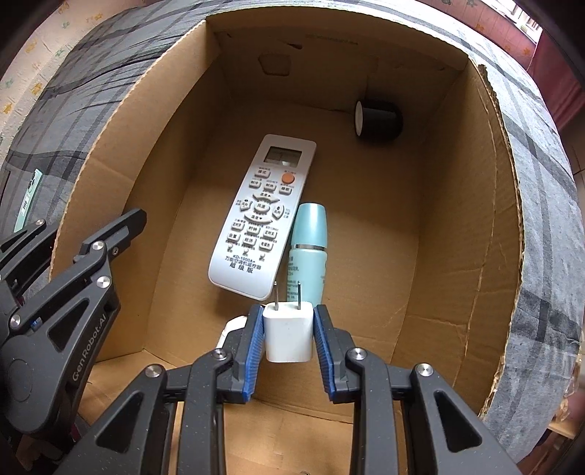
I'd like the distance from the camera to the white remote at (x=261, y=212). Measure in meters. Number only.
0.156
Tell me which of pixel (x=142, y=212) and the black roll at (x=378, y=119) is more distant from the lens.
black roll at (x=378, y=119)
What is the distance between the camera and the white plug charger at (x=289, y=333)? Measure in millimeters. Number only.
107
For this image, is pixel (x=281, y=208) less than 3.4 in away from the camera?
No
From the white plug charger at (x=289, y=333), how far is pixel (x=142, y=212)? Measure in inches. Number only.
4.7
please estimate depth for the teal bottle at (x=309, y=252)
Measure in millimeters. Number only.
145
